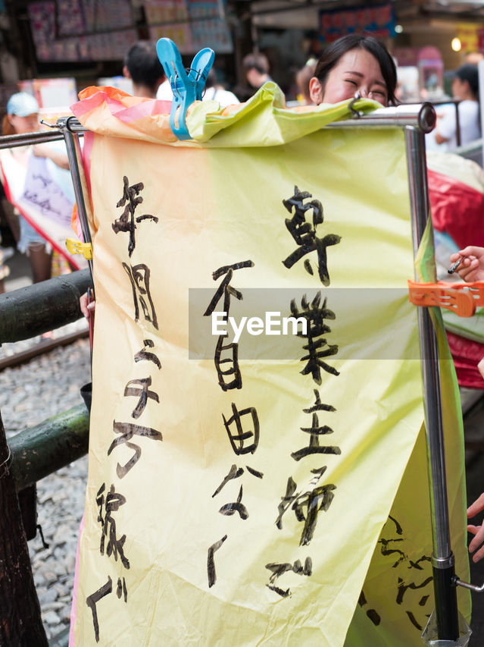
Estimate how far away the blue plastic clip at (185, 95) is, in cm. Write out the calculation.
Edges: (206, 47), (183, 140)
True size: about 19.9 cm
Size in pixels = sqrt((206 - 183)^2 + (140 - 47)^2) = 96 px
Focal length: about 730 px
Distance from the camera = focal length * true size / size in pixels = 730 * 19.9 / 96 = 151.3 cm
